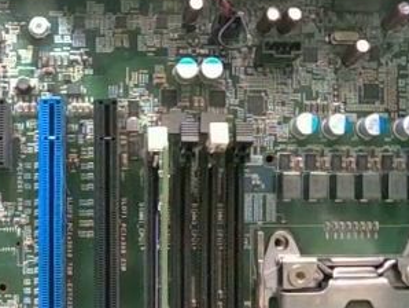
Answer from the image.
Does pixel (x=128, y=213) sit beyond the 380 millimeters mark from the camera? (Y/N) N.
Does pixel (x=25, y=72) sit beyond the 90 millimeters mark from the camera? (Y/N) Y.
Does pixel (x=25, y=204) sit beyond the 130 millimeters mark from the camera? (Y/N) Y.
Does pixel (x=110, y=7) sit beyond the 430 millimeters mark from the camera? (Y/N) N.
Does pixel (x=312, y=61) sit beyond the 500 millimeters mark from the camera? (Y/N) N.
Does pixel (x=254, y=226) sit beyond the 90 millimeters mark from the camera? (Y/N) Y.
